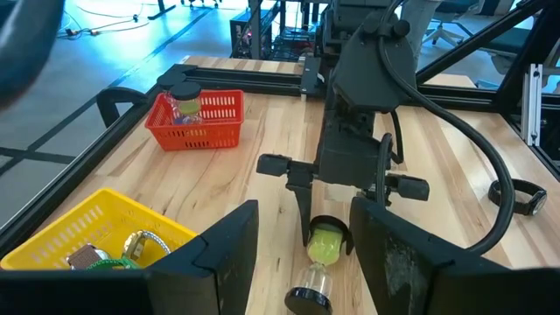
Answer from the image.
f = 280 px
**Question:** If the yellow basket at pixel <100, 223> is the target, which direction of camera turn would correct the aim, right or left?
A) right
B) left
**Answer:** B

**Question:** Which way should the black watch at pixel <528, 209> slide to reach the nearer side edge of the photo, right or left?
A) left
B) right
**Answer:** B

